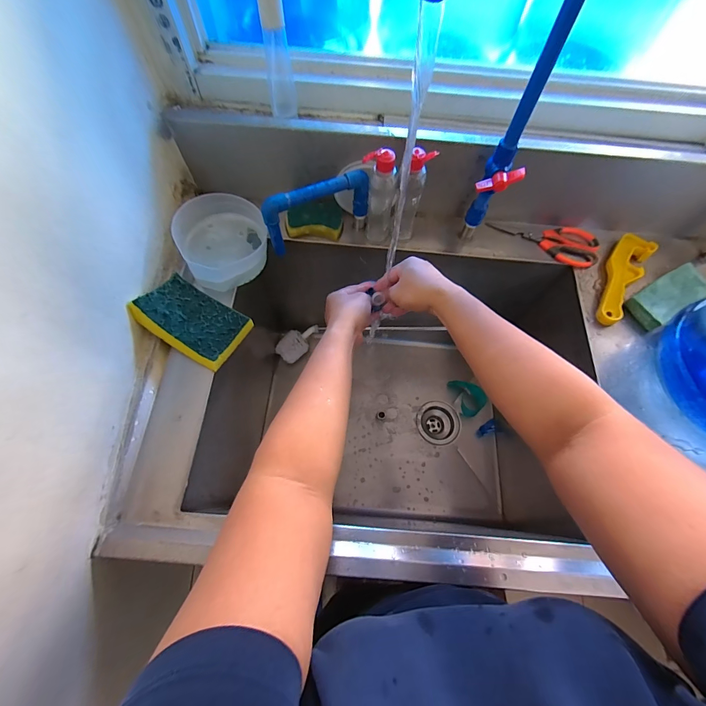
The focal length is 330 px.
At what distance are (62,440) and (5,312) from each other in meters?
0.140

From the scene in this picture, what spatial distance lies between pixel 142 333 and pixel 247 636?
17.50 inches

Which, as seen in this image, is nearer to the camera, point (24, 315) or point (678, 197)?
point (24, 315)

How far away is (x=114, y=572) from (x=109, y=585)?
14 millimetres

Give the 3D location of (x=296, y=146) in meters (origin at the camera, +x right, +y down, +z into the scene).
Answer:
(-0.091, -0.332, 0.535)

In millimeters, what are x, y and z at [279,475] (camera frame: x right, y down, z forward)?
(-63, 105, 285)

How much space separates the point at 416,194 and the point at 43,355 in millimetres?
531

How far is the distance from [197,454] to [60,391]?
0.180 metres

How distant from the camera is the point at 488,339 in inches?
14.18

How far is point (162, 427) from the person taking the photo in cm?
46.4

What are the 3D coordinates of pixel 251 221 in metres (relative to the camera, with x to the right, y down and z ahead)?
(-0.180, -0.231, 0.586)

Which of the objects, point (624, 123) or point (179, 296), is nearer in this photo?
point (179, 296)

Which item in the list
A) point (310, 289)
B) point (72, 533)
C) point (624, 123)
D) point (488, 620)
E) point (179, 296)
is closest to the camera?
point (488, 620)

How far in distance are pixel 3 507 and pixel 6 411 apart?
8.2cm

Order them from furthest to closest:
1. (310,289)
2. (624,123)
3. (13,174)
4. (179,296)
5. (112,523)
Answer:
(310,289), (624,123), (179,296), (112,523), (13,174)

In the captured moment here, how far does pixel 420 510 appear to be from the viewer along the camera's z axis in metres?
0.792

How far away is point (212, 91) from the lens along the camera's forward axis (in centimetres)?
55.1

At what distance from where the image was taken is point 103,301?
41.5 cm

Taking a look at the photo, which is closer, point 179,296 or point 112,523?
point 112,523

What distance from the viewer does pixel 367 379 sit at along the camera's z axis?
90.9 cm

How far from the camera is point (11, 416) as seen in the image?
0.295m

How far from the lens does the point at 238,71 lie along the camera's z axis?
536 millimetres

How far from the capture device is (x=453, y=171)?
576mm
